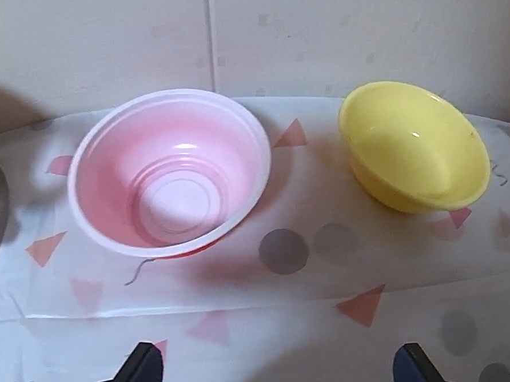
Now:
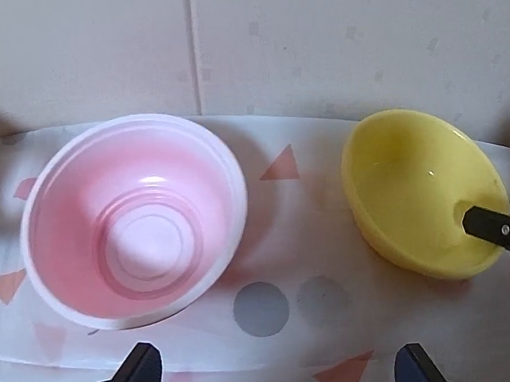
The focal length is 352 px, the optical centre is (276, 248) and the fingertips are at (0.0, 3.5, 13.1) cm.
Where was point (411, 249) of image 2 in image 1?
[409, 195]
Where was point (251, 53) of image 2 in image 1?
[261, 41]
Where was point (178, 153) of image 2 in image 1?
[205, 122]
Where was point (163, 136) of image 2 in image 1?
[192, 107]
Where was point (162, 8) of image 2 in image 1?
[185, 3]
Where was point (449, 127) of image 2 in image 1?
[432, 97]
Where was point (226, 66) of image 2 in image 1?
[239, 53]
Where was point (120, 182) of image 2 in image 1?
[151, 151]
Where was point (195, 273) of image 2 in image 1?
[223, 224]
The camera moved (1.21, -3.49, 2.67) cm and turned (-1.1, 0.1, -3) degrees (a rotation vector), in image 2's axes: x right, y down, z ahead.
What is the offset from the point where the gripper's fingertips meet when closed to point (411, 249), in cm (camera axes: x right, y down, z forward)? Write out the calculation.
Match in image 1: (409, 195)
Lens distortion: small
With the camera's turn undone = (409, 195) rotated by (1.1, -0.1, 3) degrees = (411, 195)
Shift in y = 195 - 249 = -54 px
Pixels from centre = 195 - 248 = -53 px
Depth = (focal length · move down - pixels from centre · move ahead) / shift = (352 · (-3.49) - (-53) · 2.67) / (-54) = (-1228.48 - (-141.51)) / (-54) = -1086.97 / (-54) = 20.1 cm
Right of the camera ≈ 8.2 cm
Down from the camera ≈ 0.1 cm
From the fingertips = (right, down, depth) - fingertips = (8.2, 0.1, 20.1) - (0.0, 3.5, 13.1) = (8.2, -3.4, 7.0) cm
Between the fingers? no
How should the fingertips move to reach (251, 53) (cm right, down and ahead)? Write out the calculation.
Match in image 1: (261, 41)
Lens distortion: too large to triangulate
Depth by eye ≈ 19.9 cm
Right of the camera ≈ -1.6 cm
Down from the camera ≈ -12.4 cm
From the fingertips = (right, down, depth) - fingertips = (-1.6, -12.4, 19.9) - (0.0, 3.5, 13.1) = (-1.6, -15.9, 6.8) cm
Between the fingers? no
